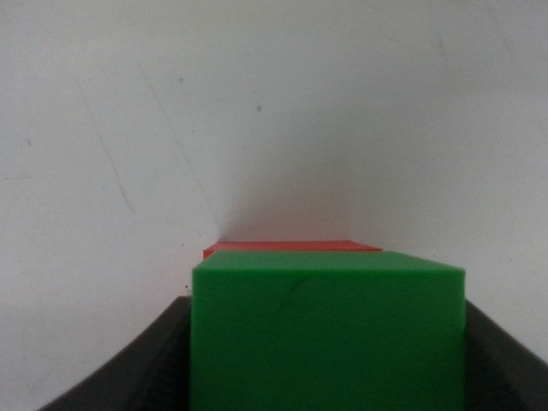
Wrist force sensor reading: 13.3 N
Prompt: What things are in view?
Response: Green block, red block, dark gripper fingers, whitish surface

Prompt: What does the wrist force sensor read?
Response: The wrist force sensor reads 13.3 N.

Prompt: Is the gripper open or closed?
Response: Appears closed around an object

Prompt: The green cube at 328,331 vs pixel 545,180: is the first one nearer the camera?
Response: Yep

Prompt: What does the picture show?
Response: A green block sits between dark gripper fingers, with a red block partly visible behind it on a scuffed whitish surface.

